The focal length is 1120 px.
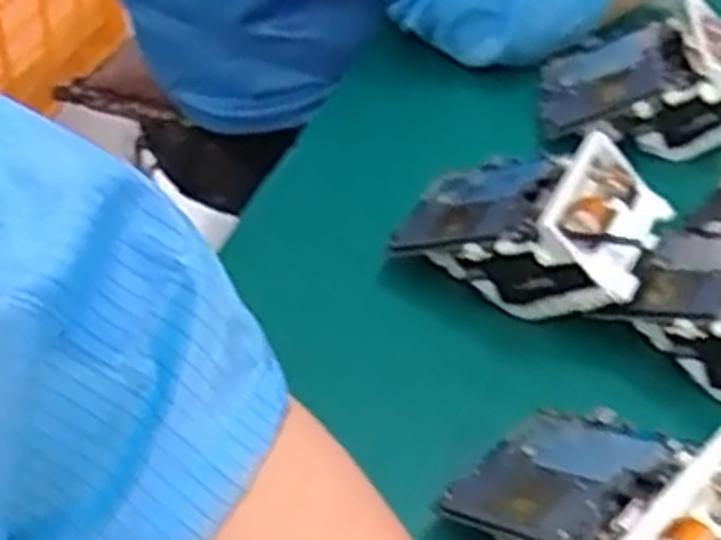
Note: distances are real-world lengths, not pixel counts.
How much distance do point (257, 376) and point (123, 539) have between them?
0.057 meters

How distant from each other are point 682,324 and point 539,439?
0.263ft

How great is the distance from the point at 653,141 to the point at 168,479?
0.375 m

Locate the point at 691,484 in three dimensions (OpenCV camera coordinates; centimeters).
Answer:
(11.6, 7.5, 39.1)

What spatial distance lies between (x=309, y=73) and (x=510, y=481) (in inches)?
20.40

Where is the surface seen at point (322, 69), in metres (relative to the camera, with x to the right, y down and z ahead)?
(-0.029, -0.155, 0.871)

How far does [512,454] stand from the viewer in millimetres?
435

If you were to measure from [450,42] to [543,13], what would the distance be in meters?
0.055

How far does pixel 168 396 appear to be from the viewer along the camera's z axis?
11.96 inches

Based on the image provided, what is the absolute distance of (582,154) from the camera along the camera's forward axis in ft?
1.705

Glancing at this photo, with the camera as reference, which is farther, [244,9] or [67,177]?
[244,9]

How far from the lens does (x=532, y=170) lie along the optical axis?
52.7 cm

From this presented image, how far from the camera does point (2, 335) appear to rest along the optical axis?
0.262 metres

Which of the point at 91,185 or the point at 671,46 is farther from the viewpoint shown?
the point at 671,46

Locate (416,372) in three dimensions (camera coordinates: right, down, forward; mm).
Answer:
(26, 47, 510)

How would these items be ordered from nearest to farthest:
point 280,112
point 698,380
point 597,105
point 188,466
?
1. point 188,466
2. point 698,380
3. point 597,105
4. point 280,112

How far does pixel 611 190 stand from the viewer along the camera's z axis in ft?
1.694

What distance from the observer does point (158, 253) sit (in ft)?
1.024

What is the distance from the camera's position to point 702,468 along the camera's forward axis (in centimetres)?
39.1

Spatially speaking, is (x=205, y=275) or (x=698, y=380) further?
(x=698, y=380)

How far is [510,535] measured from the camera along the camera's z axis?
0.387m

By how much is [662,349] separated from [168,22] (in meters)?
0.553

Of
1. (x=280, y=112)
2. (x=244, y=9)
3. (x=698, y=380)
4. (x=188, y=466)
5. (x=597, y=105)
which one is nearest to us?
(x=188, y=466)
